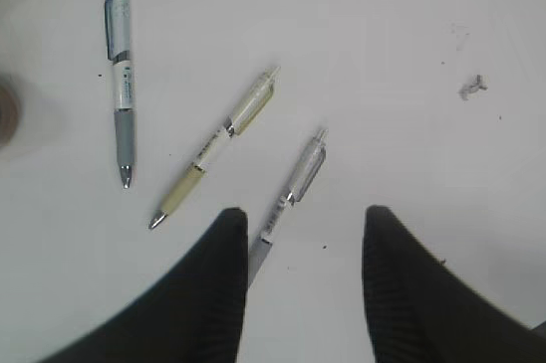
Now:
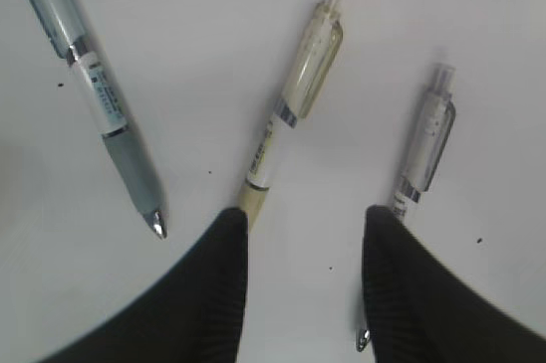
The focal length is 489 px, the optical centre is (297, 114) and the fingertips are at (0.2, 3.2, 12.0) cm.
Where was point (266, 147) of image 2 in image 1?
[211, 144]
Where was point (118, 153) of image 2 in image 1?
[120, 122]
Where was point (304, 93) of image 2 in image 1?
[243, 119]
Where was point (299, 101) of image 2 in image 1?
[239, 123]
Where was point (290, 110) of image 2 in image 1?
[232, 127]
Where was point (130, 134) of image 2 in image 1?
[130, 115]
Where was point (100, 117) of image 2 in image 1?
[118, 98]
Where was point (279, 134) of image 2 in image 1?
[222, 139]
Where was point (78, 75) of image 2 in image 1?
[116, 70]
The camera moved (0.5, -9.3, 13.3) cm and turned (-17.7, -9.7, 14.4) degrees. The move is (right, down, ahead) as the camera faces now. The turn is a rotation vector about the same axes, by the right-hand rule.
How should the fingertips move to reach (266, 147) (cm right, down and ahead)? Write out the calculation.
Same point in image 1: (211, 144)
Lens distortion: small
Corrected for the turn = (211, 144) rotated by (17.7, 9.7, -14.4) degrees = (284, 3)
Shift in y = 3 - 147 = -144 px
Pixels from centre = 3 - 114 = -111 px
Depth = (focal length * move down - pixels from centre * move ahead) / shift = (489 * (-9.3) - (-111) * 13.3) / (-144) = (-4547.7 - (-1476.3)) / (-144) = -3071.4 / (-144) = 21.3 cm
Right of the camera = (x - centre x) * depth / focal length = (266 - 297) * 21.3 / 489 = -1.4 cm
Down from the camera = (y - centre y) * depth / focal length = (147 - 114) * 21.3 / 489 = 1.4 cm
Offset = (right, down, depth) - fingertips = (-1.4, 1.4, 21.3) - (0.2, 3.2, 12.0) = (-1.6, -1.8, 9.3) cm
Between the fingers? no
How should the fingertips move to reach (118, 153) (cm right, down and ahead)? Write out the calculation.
Same point in image 1: (120, 122)
Lens distortion: small
Corrected for the turn = (120, 122) rotated by (17.7, 9.7, -14.4) degrees = (193, 5)
Shift in y = 5 - 153 = -148 px
Pixels from centre = 5 - 114 = -109 px
Depth = (focal length * move down - pixels from centre * move ahead) / shift = (489 * (-9.3) - (-109) * 13.3) / (-148) = (-4547.7 - (-1449.7)) / (-148) = -3098 / (-148) = 20.9 cm
Right of the camera = (x - centre x) * depth / focal length = (118 - 297) * 20.9 / 489 = -7.7 cm
Down from the camera = (y - centre y) * depth / focal length = (153 - 114) * 20.9 / 489 = 1.7 cm
Offset = (right, down, depth) - fingertips = (-7.7, 1.7, 20.9) - (0.2, 3.2, 12.0) = (-7.9, -1.5, 8.9) cm
Between the fingers? no
